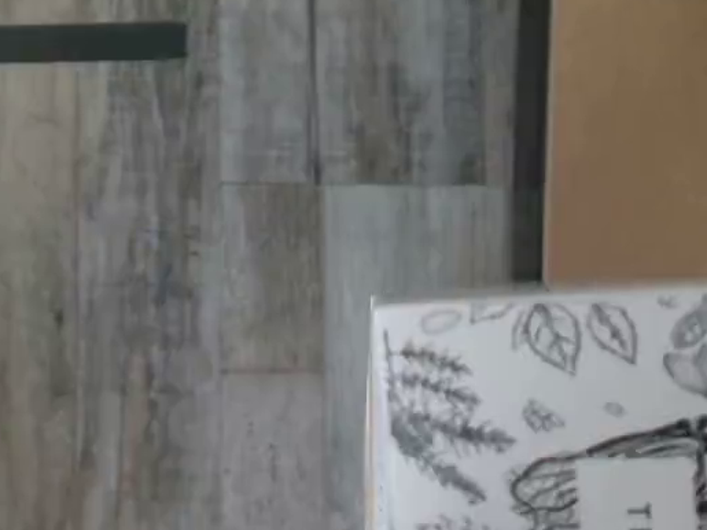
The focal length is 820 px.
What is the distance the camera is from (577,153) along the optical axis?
0.348 meters

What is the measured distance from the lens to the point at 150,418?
0.427 m

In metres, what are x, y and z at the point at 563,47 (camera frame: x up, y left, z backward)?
(0.091, -0.088, -0.347)

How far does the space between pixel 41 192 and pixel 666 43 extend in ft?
1.001

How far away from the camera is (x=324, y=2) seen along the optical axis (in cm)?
42.1

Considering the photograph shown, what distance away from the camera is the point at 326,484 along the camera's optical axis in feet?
1.402

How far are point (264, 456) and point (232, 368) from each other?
48mm

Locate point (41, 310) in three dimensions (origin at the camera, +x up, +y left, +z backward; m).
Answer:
(-0.023, 0.159, -0.427)

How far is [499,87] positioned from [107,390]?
25.3 centimetres

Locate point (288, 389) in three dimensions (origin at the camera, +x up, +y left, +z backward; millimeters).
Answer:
(-64, 33, -426)

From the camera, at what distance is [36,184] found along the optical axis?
1.397 feet

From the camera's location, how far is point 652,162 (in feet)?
1.139

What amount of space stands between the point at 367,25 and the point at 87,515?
28.8 centimetres

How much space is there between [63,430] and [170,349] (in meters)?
0.068

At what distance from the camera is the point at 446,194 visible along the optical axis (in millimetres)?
424

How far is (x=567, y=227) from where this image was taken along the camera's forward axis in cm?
34.9

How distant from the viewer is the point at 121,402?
16.83 inches

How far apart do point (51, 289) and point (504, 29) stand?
0.873 ft
